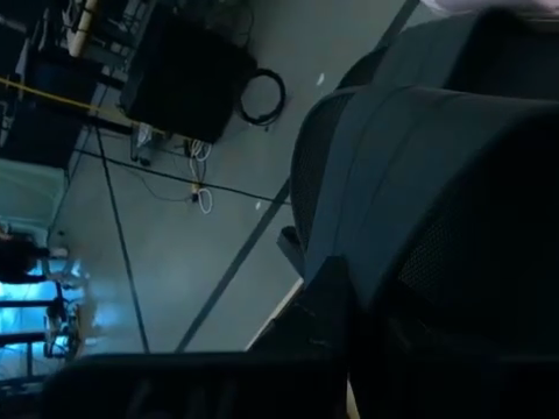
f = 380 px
1. What's the spatial distance between pixel column 138, row 214 and pixel column 213, row 61?
[a] 1.67 m
[b] 2.59 m
a
2. From where this photo was taken, how far away is pixel column 213, row 61?
[a] 0.56 m
[b] 4.36 m
[c] 2.20 m
[d] 1.12 m
c
3. distance from camera to pixel column 138, row 214?
[a] 3.35 m
[b] 6.33 m
a
4. Tell me how far into the scene pixel column 1, row 98 sits, measured from the camera.
[a] 4.05 m
[b] 2.61 m
[c] 1.68 m
b
